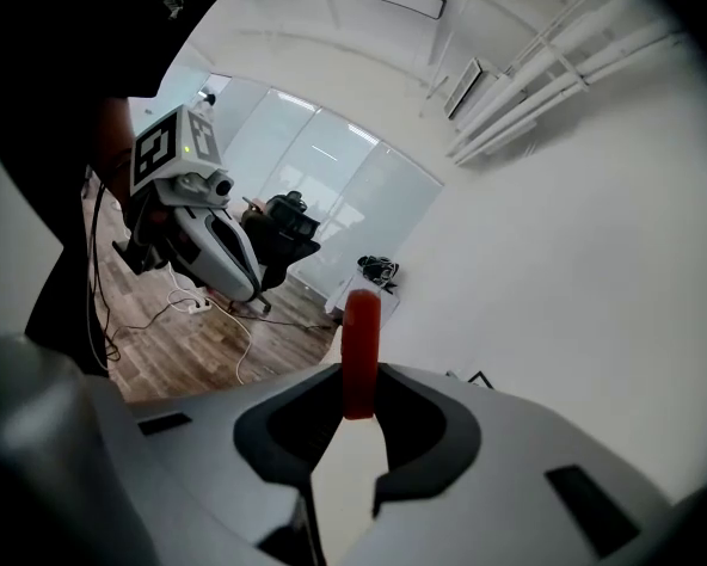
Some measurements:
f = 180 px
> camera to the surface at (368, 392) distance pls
10 centimeters
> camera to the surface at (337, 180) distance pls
213 centimeters
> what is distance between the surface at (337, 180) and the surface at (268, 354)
208 centimeters
